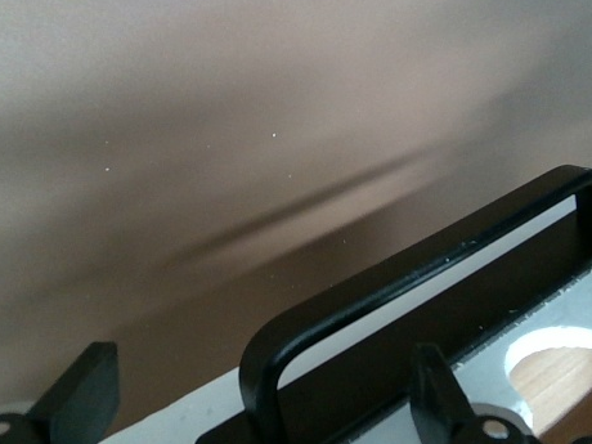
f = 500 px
To line the gripper up with the handle at pixel column 297, row 328, it needs to move 0.4 inches to the right.
To line the gripper up with the handle at pixel column 297, row 328 in its own frame, it must move 0.6 inches up.
